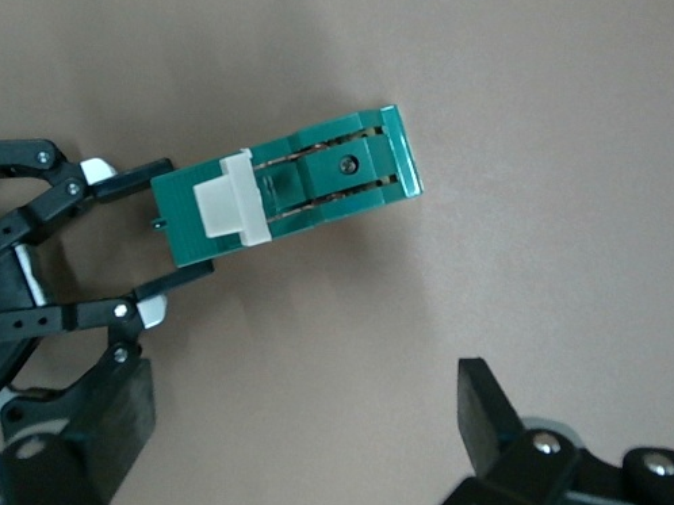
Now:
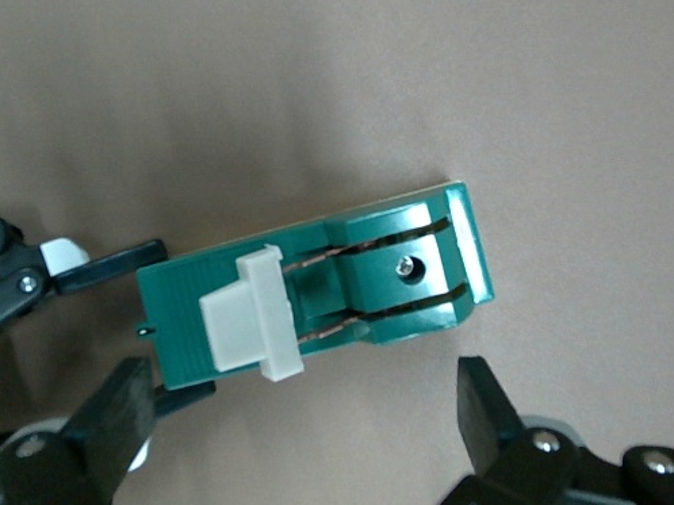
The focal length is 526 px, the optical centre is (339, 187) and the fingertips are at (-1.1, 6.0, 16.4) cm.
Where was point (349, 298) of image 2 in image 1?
[307, 191]
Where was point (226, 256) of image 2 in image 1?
[216, 163]
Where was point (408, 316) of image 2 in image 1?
[346, 199]
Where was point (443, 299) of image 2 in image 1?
[373, 185]
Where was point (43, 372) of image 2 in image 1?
[87, 268]
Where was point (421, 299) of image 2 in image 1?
[356, 186]
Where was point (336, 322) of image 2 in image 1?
[296, 208]
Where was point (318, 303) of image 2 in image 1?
[285, 198]
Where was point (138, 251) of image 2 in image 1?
[152, 166]
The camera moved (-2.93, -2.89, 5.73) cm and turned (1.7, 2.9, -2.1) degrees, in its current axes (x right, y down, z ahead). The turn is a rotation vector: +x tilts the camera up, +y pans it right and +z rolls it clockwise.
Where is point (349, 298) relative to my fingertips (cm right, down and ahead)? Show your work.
Match in image 1: (307, 191)
Lens distortion: small
Corrected for the turn = (307, 191) rotated by (-1.7, -2.9, 2.1) degrees = (280, 205)
Parallax in y = 205 - 298 = -93 px
Pixels from centre = 205 - 187 = 18 px
Depth = (focal length * move down - pixels from centre * move ahead) / parallax = (526 * (-2.89) - 18 * 5.73) / (-93) = (-1520.14 - 103.14) / (-93) = -1623.28 / (-93) = 17.5 cm
Right of the camera = (x - centre x) * depth / focal length = (349 - 339) * 17.5 / 526 = 0.3 cm
Down from the camera = (y - centre y) * depth / focal length = (298 - 187) * 17.5 / 526 = 3.7 cm
Offset = (right, down, depth) - fingertips = (0.3, 3.7, 17.5) - (-1.1, 6.0, 16.4) = (1.4, -2.3, 1.1) cm
Would the fingertips close on that exact spot? no
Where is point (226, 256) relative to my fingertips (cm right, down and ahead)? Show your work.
Match in image 1: (216, 163)
Lens distortion: small
Corrected for the turn = (216, 163) rotated by (-1.7, -2.9, 2.1) degrees = (188, 173)
Parallax in y = 173 - 256 = -83 px
Pixels from centre = 173 - 187 = -14 px
Depth = (focal length * move down - pixels from centre * move ahead) / parallax = (526 * (-2.89) - (-14) * 5.73) / (-83) = (-1520.14 - (-80.22)) / (-83) = -1439.92 / (-83) = 17.3 cm
Right of the camera = (x - centre x) * depth / focal length = (226 - 339) * 17.3 / 526 = -3.7 cm
Down from the camera = (y - centre y) * depth / focal length = (256 - 187) * 17.3 / 526 = 2.3 cm
Offset = (right, down, depth) - fingertips = (-3.7, 2.3, 17.3) - (-1.1, 6.0, 16.4) = (-2.6, -3.7, 0.9) cm
Would the fingertips close on that exact spot? no
